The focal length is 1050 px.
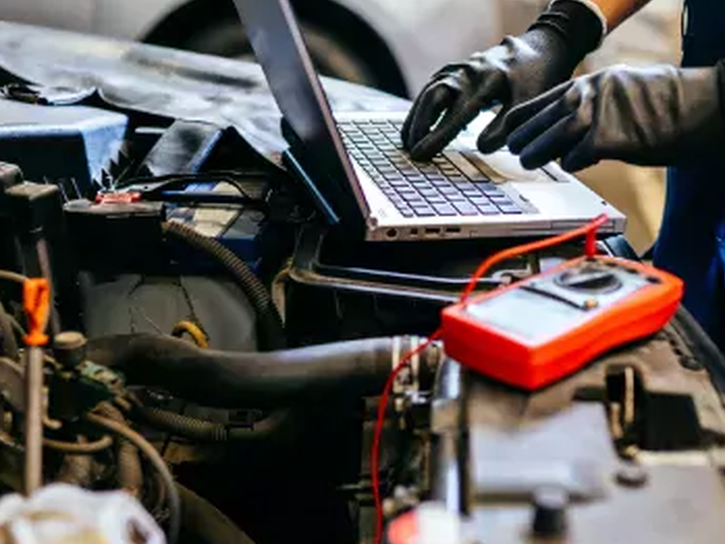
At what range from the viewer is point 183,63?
175 centimetres

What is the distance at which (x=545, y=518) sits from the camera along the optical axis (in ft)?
2.17

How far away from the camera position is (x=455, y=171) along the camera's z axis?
3.97ft

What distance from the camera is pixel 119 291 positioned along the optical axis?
112cm

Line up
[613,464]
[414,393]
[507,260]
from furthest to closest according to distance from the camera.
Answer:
[507,260] → [414,393] → [613,464]

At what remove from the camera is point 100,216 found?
3.58 feet

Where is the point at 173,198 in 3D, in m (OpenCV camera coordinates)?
(-0.22, -0.08, 1.22)

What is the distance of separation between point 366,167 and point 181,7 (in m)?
1.63

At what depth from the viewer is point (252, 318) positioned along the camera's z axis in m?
1.08

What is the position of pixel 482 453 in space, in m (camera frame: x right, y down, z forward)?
(0.08, 0.13, 0.73)

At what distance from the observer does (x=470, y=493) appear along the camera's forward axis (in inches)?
27.7

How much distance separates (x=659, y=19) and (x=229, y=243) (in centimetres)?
201

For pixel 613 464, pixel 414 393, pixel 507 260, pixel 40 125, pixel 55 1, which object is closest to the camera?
pixel 613 464

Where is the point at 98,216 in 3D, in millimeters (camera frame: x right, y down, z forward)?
(-270, -57, 1092)

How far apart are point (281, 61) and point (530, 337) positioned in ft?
1.43

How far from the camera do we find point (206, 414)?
1.07m

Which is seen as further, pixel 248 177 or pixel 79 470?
pixel 248 177

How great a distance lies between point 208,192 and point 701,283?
1.94 feet

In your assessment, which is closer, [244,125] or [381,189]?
[381,189]

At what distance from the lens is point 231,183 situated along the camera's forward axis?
1261mm

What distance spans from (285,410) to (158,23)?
6.13 ft

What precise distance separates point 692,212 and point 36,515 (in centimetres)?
85

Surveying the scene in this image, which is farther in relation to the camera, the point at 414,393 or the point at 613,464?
the point at 414,393
